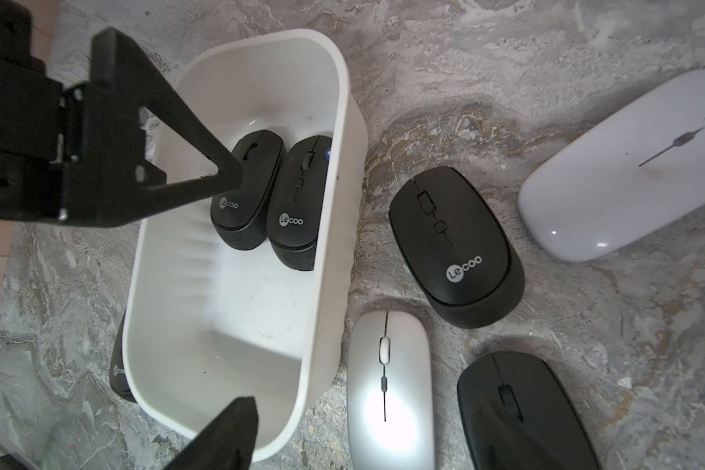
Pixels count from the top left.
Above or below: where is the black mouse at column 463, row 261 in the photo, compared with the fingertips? above
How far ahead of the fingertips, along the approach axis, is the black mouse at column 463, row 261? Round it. 8 centimeters
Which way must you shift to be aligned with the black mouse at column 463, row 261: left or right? right
